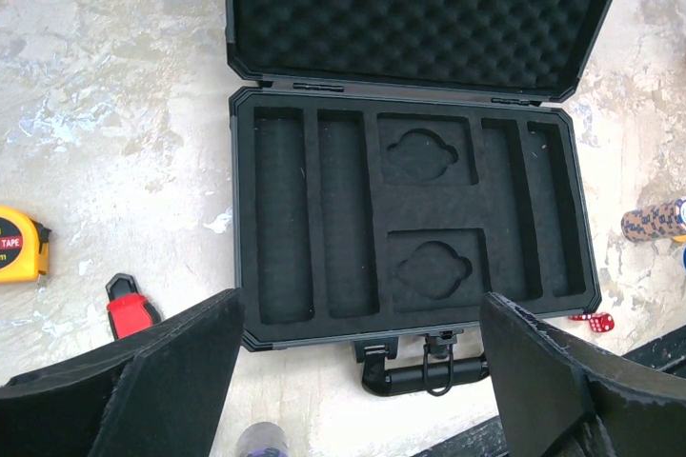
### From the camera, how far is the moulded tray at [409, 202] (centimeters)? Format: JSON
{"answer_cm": 35.3}

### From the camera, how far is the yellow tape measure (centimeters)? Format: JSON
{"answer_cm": 29.4}

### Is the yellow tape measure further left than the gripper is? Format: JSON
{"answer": true}

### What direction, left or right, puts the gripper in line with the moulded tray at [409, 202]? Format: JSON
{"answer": "right"}

